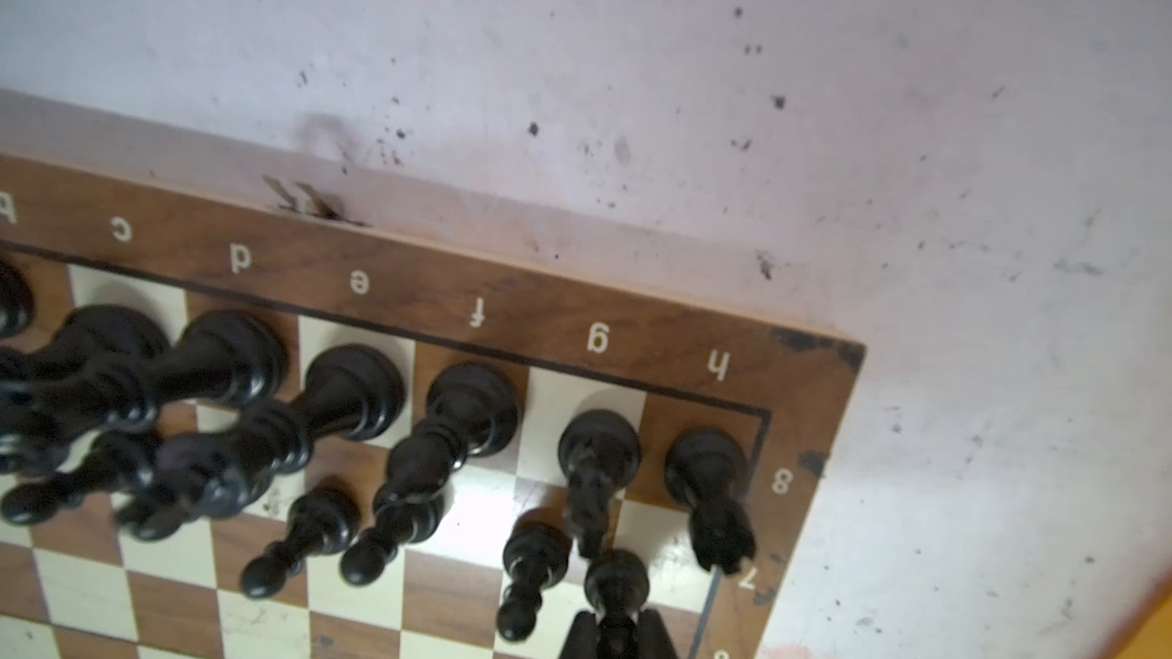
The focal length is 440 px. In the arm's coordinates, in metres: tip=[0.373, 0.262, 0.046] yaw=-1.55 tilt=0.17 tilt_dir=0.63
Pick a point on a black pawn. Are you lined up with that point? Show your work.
Black pawn: pixel (617, 588)
Where the gripper would land: (622, 535)
Error right in the picture ≈ 0.001 m
Error up in the picture ≈ 0.008 m, ignoring height (the point only appears below the landing spot because of the viewpoint)
Picture right, in the arm's axes = (cos(yaw), sin(yaw)) = (cos(-1.55), sin(-1.55)) = (0.021, -1.000)
Picture up, in the arm's axes = (-sin(yaw), cos(yaw)) = (1.000, 0.021)
Move = error right * picture right + error up * picture up = 0.001 * (0.021, -1.000) + 0.008 * (1.000, 0.021) = (0.008, -0.001) m
Target = tip + move = (0.373, 0.262) + (0.008, -0.001) = (0.381, 0.261) m
Distance to move = sqrt(0.008^2 + (-0.001)^2) = 0.008 m
Lined up (within 0.02 m)? 0.008 < 0.02, so yes
